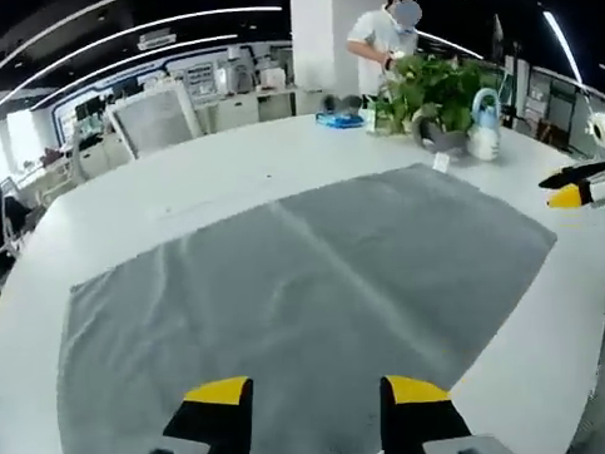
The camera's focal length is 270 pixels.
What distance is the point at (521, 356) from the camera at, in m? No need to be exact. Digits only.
0.16
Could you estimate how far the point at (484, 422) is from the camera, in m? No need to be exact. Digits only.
0.12
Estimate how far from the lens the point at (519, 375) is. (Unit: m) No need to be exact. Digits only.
0.14
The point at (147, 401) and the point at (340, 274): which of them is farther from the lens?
point at (340, 274)
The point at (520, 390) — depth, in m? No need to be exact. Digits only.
0.13
